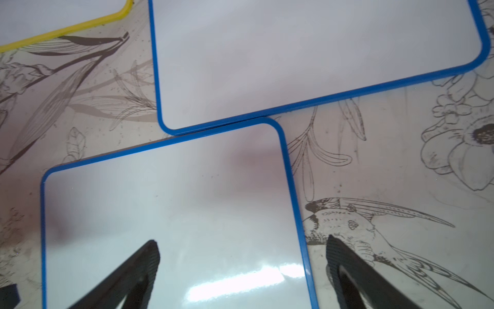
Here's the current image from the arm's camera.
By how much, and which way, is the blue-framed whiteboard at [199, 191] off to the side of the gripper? left: 4.6 cm
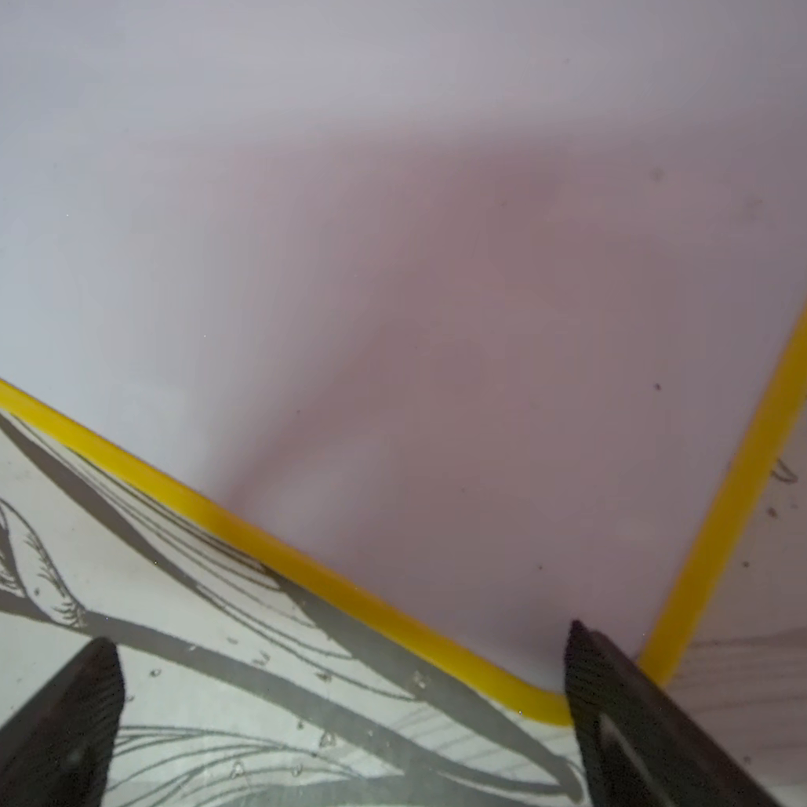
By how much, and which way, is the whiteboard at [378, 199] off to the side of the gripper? right: 0.7 cm
